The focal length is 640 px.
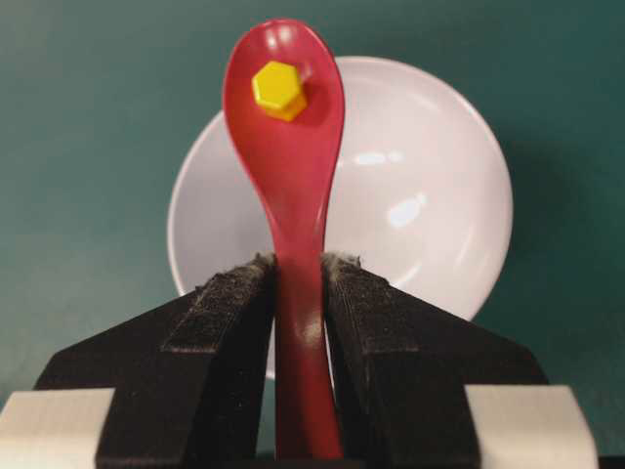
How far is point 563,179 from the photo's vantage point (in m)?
0.330

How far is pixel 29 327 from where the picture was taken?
0.372 meters

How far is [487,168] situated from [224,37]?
20.0 centimetres

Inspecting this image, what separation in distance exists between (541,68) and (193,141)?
0.204 meters

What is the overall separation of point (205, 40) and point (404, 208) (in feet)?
0.579

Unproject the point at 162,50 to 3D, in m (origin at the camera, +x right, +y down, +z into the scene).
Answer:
(-0.095, -0.126, 0.411)

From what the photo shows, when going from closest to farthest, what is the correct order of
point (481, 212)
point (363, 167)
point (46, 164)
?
1. point (481, 212)
2. point (363, 167)
3. point (46, 164)

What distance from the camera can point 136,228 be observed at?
0.376 metres

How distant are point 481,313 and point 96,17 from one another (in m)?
0.319

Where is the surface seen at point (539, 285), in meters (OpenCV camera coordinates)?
(0.116, 0.021, 0.318)

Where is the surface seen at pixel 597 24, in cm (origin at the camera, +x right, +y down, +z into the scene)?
(15.9, -12.1, 35.0)

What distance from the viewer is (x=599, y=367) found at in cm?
30.1

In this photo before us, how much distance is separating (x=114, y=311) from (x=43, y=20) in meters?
0.220

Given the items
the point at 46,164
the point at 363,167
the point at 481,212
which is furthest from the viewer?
the point at 46,164

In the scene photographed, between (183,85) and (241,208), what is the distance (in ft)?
0.370

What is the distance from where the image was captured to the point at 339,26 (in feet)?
1.251

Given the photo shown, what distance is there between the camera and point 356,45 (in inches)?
14.72

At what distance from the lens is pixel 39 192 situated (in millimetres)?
398

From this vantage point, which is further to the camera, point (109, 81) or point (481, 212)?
point (109, 81)

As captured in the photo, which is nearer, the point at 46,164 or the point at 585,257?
the point at 585,257

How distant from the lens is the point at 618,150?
0.327m

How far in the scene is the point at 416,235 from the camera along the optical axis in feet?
1.063
